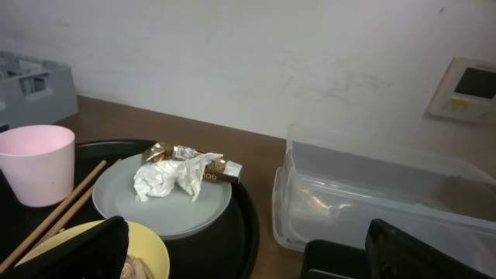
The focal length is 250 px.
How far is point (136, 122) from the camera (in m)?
0.575
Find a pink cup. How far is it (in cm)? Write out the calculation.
Position in the image: (36, 146)
Endpoints: (37, 125), (37, 206)
Apparent size = 206 - 125 = 81 px
Physical size: about 10.1 cm
Depth = focal length * physical size / apparent size = 250 * 10.1 / 81 = 31.2 cm
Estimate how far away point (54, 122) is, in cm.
51.2
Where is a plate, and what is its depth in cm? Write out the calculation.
Position in the image: (176, 217)
Endpoints: (98, 179), (216, 218)
Apparent size = sqrt((216 - 98)^2 + (218 - 179)^2) = 124 px
Physical size: about 17.8 cm
Depth = focal length * physical size / apparent size = 250 * 17.8 / 124 = 35.9 cm
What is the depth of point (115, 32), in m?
0.584
